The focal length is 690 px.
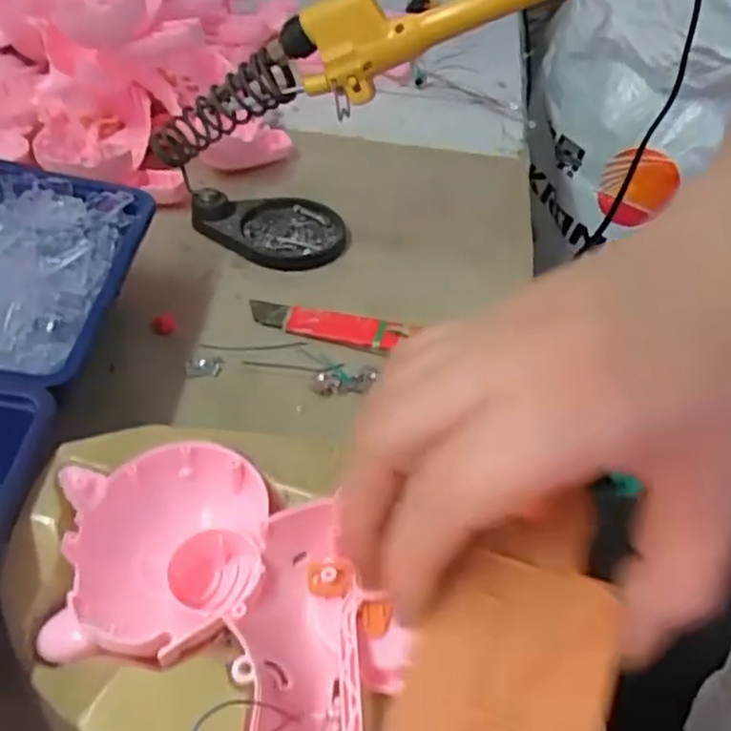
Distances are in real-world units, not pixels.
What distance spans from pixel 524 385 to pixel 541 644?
0.060 metres

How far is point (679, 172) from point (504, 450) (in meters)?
0.661

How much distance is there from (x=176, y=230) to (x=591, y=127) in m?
0.505

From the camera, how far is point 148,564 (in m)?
0.236

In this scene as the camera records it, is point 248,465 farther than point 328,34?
No

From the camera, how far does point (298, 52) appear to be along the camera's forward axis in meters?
0.364

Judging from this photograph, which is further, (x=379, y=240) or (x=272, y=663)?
(x=379, y=240)

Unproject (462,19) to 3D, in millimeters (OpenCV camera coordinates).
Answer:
(47, -169, 338)

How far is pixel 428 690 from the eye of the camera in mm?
157

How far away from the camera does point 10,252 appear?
320 mm

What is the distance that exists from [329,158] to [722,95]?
15.93 inches

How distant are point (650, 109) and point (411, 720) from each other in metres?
0.685

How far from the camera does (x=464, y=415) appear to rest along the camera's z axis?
0.159 meters

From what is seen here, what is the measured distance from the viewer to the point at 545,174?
0.835 metres

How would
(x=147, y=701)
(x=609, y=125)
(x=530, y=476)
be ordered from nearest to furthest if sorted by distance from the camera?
(x=530, y=476)
(x=147, y=701)
(x=609, y=125)

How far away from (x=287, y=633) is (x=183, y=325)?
0.644ft

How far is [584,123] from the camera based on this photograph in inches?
29.50

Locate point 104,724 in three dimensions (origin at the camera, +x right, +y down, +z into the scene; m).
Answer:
(-0.068, 0.094, 0.181)

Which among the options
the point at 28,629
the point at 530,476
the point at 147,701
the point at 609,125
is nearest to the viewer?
the point at 530,476

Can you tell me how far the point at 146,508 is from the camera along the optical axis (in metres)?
0.241

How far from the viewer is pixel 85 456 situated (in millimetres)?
243

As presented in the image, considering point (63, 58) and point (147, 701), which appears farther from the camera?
point (63, 58)

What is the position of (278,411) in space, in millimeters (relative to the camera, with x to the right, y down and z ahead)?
(-42, 22, 333)
